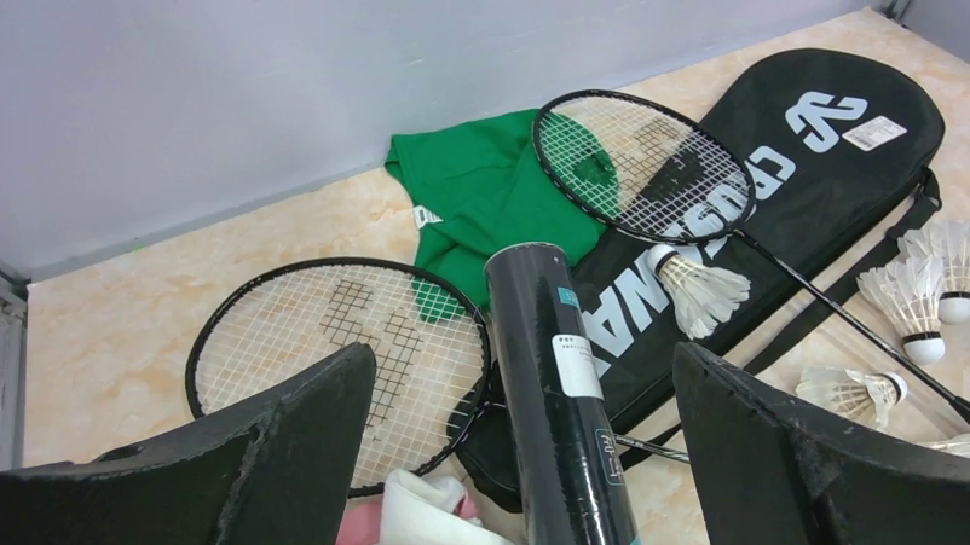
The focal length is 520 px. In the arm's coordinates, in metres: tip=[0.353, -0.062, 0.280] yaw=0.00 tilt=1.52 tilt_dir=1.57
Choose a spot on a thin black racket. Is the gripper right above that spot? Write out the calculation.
Thin black racket: pixel (631, 160)
Spot straight below the gripper: (532, 529)
Gap right in the picture ≈ 0.105 m
Gap up in the picture ≈ 0.355 m
Picture right, in the arm's axes = (cos(yaw), sin(yaw)) = (cos(0.00), sin(0.00)) = (1.000, 0.000)
Picture up, in the arm's axes = (-sin(yaw), cos(yaw)) = (0.000, 1.000)
Move = gap right · picture right + gap up · picture up = 0.105 · (1.000, 0.000) + 0.355 · (0.000, 1.000) = (0.105, 0.355) m
Goal = tip + move = (0.353, -0.062) + (0.105, 0.355) = (0.458, 0.293) m
Length of the move = √(0.105² + 0.355²) = 0.370 m
Lined up (within 0.02 m)? 0.370 ≥ 0.02, so no
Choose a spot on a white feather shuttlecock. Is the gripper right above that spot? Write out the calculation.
White feather shuttlecock: pixel (899, 287)
Spot straight below the gripper: (532, 529)
Gap right in the picture ≈ 0.307 m
Gap up in the picture ≈ 0.190 m
Picture right, in the arm's axes = (cos(yaw), sin(yaw)) = (cos(0.00), sin(0.00)) = (1.000, 0.000)
Picture up, in the arm's axes = (-sin(yaw), cos(yaw)) = (0.000, 1.000)
Move = gap right · picture right + gap up · picture up = 0.307 · (1.000, 0.000) + 0.190 · (0.000, 1.000) = (0.307, 0.190) m
Goal = tip + move = (0.353, -0.062) + (0.307, 0.190) = (0.660, 0.128) m
Length of the move = √(0.307² + 0.190²) = 0.361 m
Lined up (within 0.02 m)? 0.361 ≥ 0.02, so no
